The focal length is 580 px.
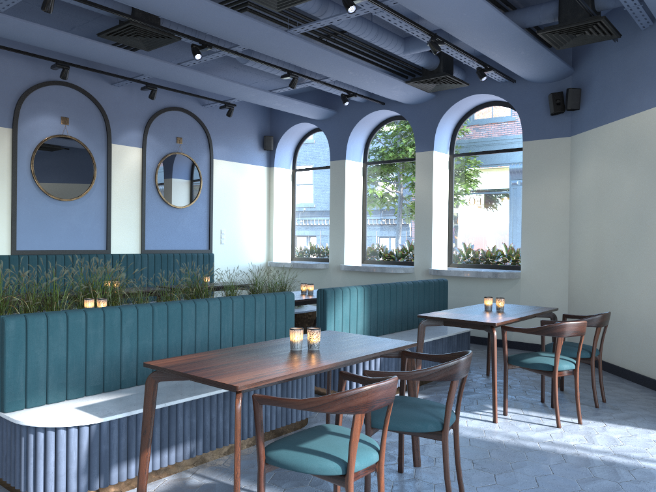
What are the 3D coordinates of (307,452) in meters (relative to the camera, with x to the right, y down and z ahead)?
(-0.09, 0.87, 2.42)

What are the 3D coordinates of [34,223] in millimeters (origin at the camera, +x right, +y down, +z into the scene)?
(-3673, -285, 7216)

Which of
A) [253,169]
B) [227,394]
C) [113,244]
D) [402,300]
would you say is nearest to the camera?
[227,394]

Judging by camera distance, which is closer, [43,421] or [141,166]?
[43,421]

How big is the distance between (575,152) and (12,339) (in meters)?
6.28

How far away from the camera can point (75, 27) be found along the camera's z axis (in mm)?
6939

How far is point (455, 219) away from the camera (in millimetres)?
8591

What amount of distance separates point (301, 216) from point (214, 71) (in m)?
3.04

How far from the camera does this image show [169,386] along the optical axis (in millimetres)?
3587

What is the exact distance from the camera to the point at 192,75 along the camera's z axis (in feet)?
23.8

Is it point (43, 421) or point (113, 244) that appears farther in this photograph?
point (113, 244)

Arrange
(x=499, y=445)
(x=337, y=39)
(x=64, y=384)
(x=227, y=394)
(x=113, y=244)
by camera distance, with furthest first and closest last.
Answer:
(x=113, y=244)
(x=337, y=39)
(x=499, y=445)
(x=227, y=394)
(x=64, y=384)

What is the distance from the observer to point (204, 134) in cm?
924

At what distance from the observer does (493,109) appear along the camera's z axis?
822cm

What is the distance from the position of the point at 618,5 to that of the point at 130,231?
258 inches

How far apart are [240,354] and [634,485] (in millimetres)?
2347

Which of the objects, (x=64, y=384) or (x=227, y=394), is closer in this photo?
(x=64, y=384)

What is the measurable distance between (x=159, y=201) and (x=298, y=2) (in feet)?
15.0

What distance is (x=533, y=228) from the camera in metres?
7.35

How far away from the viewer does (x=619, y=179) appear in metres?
6.06

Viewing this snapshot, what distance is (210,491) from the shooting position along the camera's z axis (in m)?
3.13

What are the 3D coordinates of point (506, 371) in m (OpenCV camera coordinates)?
(1.41, 0.99, 4.57)

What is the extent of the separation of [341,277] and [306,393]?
5.19 metres
